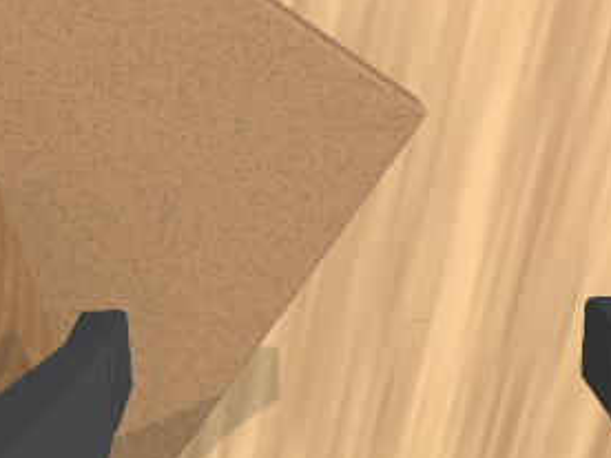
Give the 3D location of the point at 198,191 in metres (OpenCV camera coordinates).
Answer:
(-0.022, -0.008, 0.204)

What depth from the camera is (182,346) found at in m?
0.213

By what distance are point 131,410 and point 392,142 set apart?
8.2 centimetres

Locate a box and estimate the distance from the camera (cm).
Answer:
(76, 113), 20.0 cm

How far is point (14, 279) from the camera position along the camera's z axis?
0.199m

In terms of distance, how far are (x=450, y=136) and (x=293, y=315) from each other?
0.057 m

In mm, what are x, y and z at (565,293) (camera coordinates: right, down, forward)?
(62, 15, 239)

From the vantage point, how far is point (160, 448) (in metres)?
0.220

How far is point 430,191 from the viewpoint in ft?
0.762

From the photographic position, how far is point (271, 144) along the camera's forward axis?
0.202m

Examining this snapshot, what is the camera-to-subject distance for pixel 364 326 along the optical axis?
241 mm

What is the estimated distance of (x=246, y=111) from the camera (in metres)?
0.200

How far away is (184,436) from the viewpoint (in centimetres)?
21.9
